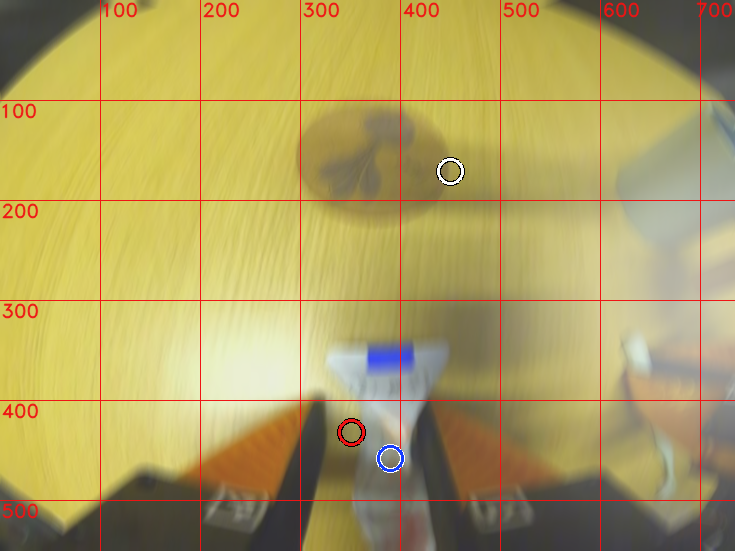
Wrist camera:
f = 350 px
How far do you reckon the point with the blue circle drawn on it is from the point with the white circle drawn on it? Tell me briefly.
The distance is about 16.3 centimetres.
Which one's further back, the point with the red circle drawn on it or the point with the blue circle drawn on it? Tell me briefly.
I'd go with the point with the red circle drawn on it.
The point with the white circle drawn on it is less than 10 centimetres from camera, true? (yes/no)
no
